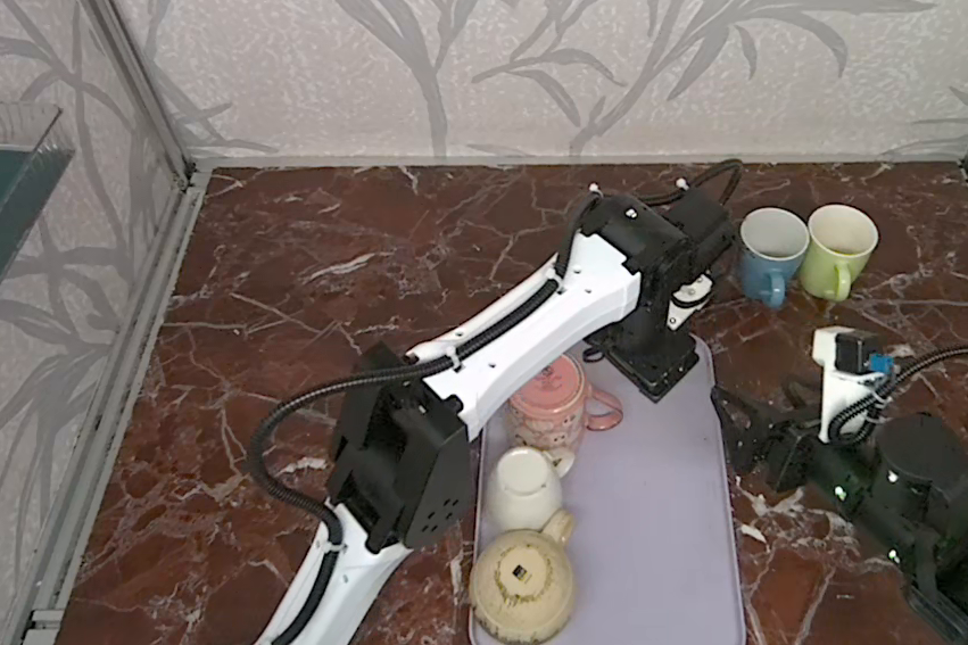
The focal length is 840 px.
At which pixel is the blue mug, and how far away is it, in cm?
(775, 237), 102.7 cm
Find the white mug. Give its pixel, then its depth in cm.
(524, 493), 81.8 cm
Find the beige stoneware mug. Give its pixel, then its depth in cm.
(523, 581), 77.0 cm
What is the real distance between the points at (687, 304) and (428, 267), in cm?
45.3
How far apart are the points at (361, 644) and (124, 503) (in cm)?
31.4
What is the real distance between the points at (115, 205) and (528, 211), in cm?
55.4
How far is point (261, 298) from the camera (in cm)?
108.8
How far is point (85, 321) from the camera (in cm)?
104.5
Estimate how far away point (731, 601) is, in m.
0.840
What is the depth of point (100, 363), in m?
1.078
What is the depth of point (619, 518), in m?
0.858
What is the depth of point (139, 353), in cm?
106.1
